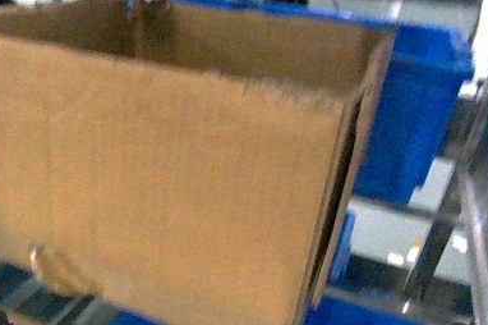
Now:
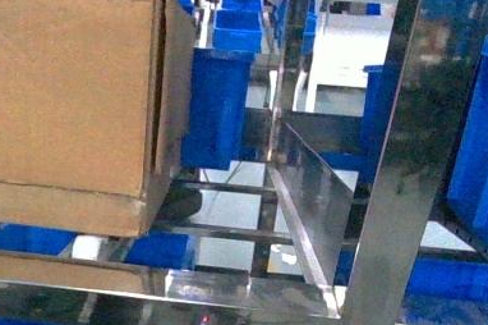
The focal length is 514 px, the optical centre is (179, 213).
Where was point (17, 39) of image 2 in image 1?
[160, 133]
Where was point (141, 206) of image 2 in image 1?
out of view
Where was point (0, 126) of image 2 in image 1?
[134, 221]
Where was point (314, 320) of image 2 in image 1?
out of view
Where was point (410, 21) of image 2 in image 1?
out of view
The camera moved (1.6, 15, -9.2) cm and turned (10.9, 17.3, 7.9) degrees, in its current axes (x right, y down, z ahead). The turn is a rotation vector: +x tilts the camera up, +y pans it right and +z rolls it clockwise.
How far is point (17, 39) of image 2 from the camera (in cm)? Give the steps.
Match in image 1: (160, 133)
Lens distortion: small
Corrected for the turn = (160, 133) rotated by (-10.9, -17.3, -7.9) degrees = (-6, 245)
Disparity in y = 245 - 39 = 206 px
Pixels from centre = 245 - 213 = 32 px
Depth = (focal length * move down - pixels from centre * move ahead) / disparity = (514 * 15 - 32 * (-9.2)) / 206 = (7710 - (-294.4)) / 206 = 8004.4 / 206 = 38.9 cm
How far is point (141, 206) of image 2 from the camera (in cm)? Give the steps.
Match in image 1: out of view, so can't triangulate
Depth: about 42.2 cm
